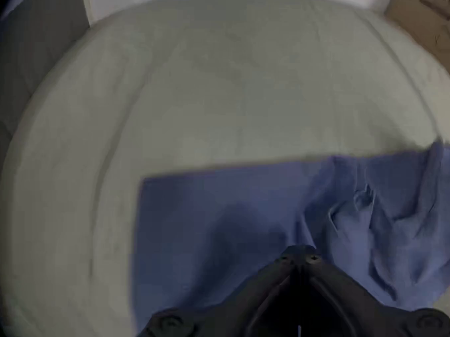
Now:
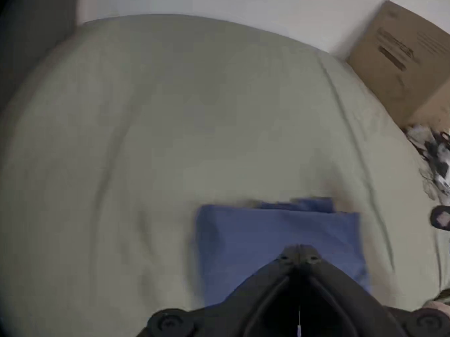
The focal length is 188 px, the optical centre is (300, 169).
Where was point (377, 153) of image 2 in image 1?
[442, 103]
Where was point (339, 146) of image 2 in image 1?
[402, 90]
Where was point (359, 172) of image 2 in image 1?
[429, 120]
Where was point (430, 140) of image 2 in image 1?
out of view
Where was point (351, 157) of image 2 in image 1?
[418, 103]
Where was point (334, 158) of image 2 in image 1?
[401, 102]
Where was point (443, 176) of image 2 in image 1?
out of view
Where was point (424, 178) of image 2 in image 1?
out of view
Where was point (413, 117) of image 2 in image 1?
out of view
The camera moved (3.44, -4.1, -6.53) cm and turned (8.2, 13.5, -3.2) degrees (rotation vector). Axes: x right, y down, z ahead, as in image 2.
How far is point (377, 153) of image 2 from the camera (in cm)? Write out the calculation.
Same point in image 1: (442, 103)
Lens distortion: too large to triangulate
Depth by eye ≈ 50.5 cm
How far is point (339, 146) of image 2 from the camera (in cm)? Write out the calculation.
Same point in image 1: (402, 90)
Lens distortion: too large to triangulate
Depth by eye ≈ 43.4 cm
